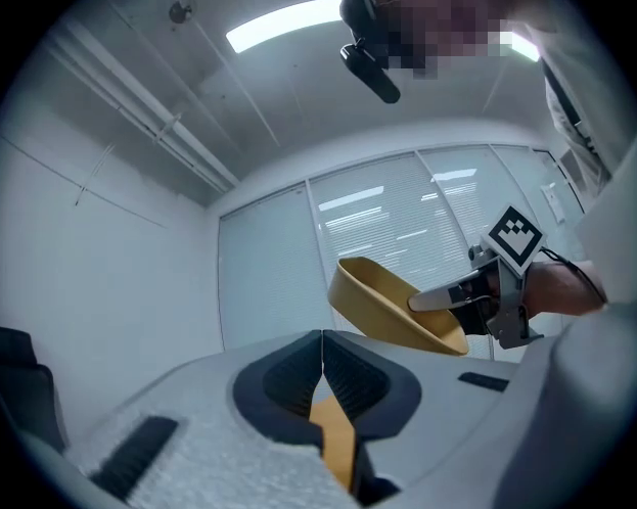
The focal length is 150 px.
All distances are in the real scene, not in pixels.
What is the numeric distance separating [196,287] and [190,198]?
1.041 m

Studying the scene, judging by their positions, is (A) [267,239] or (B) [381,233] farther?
(A) [267,239]

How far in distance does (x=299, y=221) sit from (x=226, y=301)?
3.299 ft

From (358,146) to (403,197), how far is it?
0.736 m

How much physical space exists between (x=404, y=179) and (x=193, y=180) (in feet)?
7.740

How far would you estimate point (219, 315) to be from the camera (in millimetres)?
1270

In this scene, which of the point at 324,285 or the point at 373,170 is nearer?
the point at 324,285

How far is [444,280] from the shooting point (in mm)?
898

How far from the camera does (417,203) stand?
1077mm

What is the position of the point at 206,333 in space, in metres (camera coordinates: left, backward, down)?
(1.073, -1.184, 0.752)

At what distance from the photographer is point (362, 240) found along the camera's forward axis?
1.122 metres

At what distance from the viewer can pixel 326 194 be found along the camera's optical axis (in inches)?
51.11

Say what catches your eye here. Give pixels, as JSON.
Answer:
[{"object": "container", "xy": [387, 301]}]

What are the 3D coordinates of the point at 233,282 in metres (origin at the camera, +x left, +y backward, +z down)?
(0.790, -1.322, 0.261)

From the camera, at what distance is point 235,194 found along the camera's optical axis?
1599mm

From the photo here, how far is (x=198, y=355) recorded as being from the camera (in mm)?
1027

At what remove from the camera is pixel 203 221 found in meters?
1.592

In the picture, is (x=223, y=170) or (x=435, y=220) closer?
(x=435, y=220)
